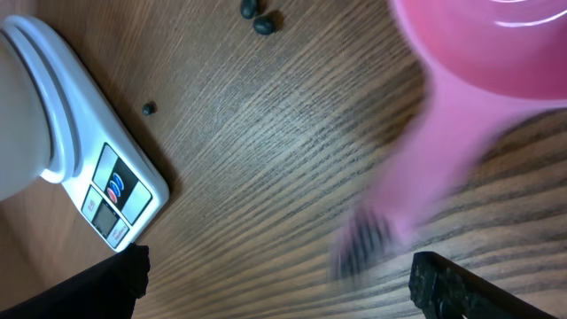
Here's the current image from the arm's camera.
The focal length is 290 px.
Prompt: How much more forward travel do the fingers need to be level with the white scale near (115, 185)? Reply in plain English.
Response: Measured along the approach axis, the fingertips are short of the white scale near (115, 185) by 5.3 inches.

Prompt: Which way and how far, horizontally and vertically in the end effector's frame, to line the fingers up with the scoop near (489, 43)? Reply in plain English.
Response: To center the scoop near (489, 43) on the tool axis, the gripper moves 2.6 inches to the right and 2.6 inches up.

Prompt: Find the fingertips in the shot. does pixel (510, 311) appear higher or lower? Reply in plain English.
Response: In the shot, pixel (510, 311) appears lower than the fingertips.

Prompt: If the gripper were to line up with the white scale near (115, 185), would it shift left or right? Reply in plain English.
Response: Relative to my fingers, the white scale near (115, 185) is on my left.

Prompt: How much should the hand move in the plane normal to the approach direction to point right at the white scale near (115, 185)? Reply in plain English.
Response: The in-plane displacement from the gripper axis to the white scale near (115, 185) amounts to 5.4 inches to the left and 1.9 inches down.

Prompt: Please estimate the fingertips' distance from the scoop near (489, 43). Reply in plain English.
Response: From the end effector fingertips to the scoop near (489, 43) it is 3.9 inches.

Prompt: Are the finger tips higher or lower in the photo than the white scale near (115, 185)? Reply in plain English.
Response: The finger tips are lower in the photo.

